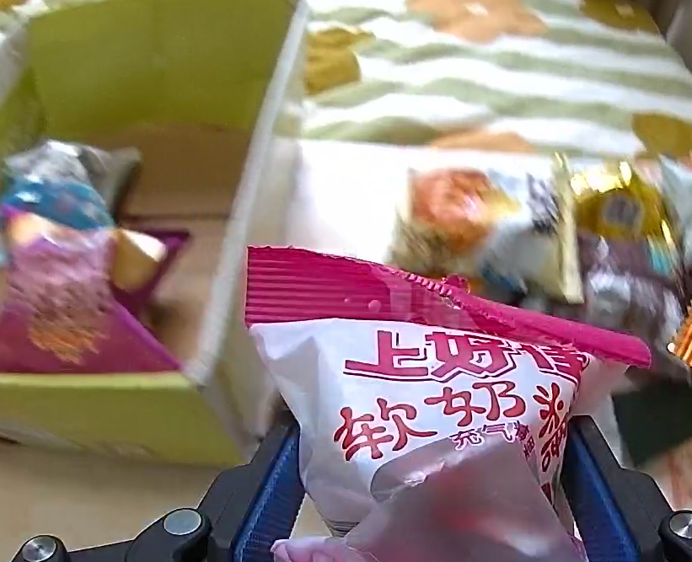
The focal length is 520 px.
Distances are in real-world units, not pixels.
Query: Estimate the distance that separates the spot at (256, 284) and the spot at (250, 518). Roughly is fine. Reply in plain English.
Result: I'd say 52 mm.
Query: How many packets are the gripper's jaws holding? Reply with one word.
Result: One
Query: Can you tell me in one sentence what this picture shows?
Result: A gripper holds up a packaged snack in front of an open box and more wrapped snacks, with a patterned fabric behind them.
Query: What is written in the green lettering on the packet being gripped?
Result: The lettering on that packet is red or pink rather than green, and it includes the Chinese characters 软奶.
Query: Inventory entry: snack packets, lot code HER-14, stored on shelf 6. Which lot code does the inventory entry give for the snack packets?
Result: Lot code HER-14
